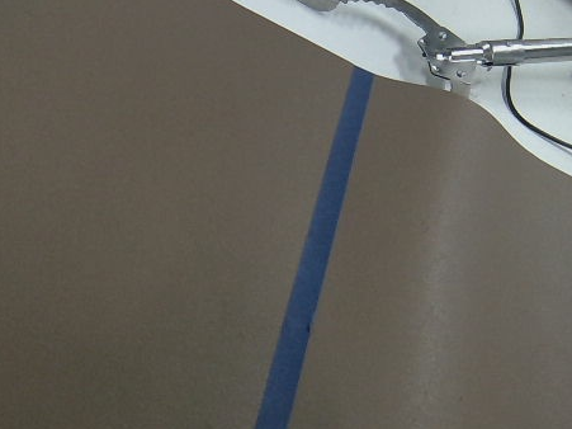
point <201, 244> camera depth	20.2 cm.
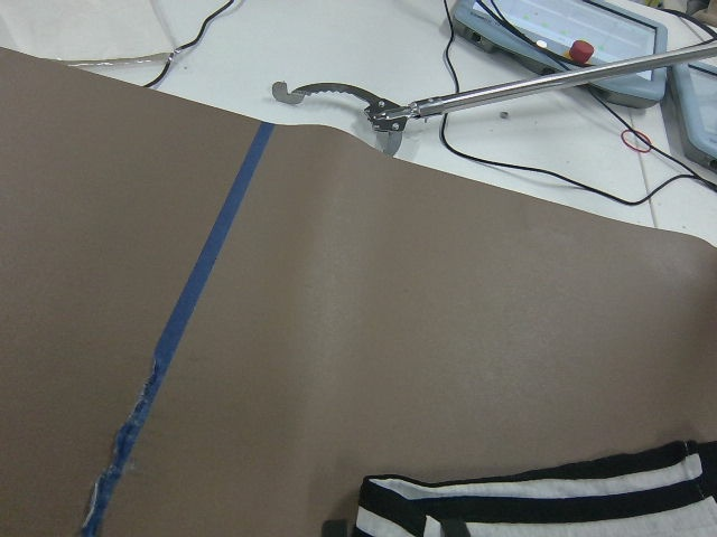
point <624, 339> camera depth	33.4 cm.
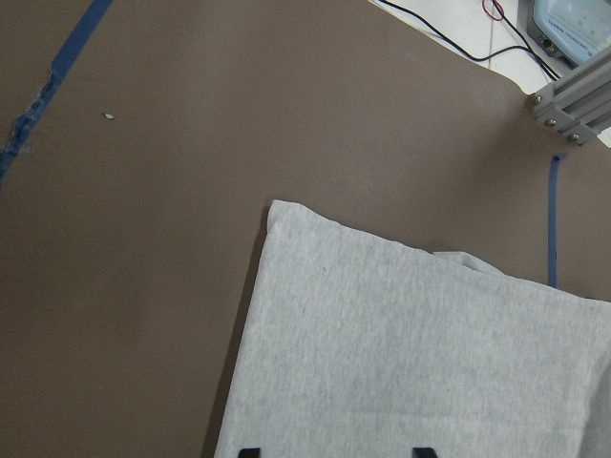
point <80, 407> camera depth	21.5 cm.
